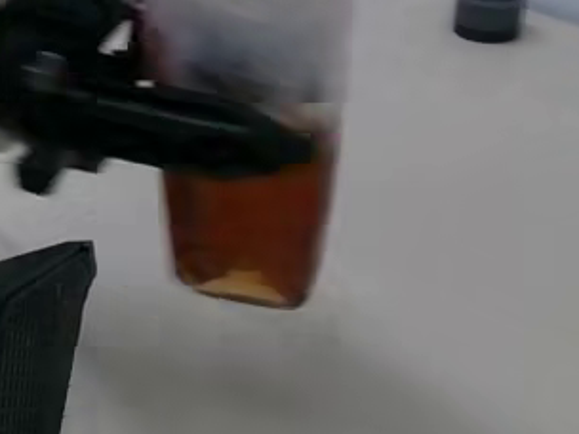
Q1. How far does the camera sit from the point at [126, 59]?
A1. Looks like 23.9 cm.

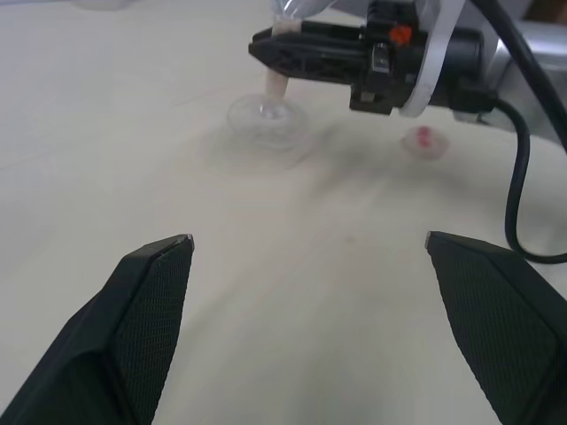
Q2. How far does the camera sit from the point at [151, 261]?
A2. Looks like 7.6 cm.

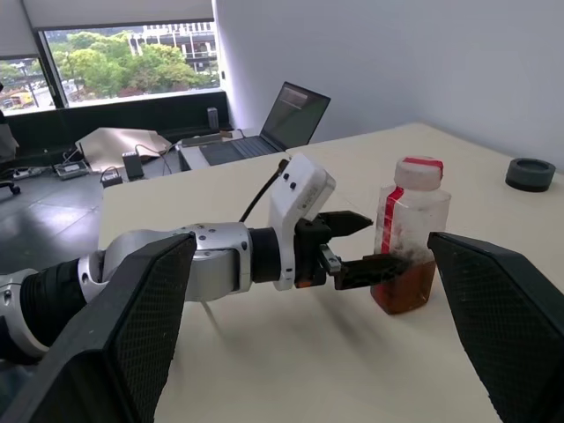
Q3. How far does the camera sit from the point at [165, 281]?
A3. Looks like 7.9 cm.

